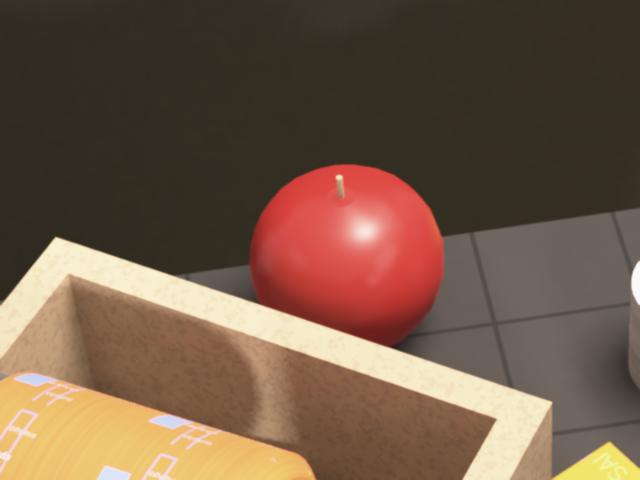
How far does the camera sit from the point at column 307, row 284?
about 80.2 cm
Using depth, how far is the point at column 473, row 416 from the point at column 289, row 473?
about 9.0 cm
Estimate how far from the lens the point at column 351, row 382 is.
about 74.8 cm
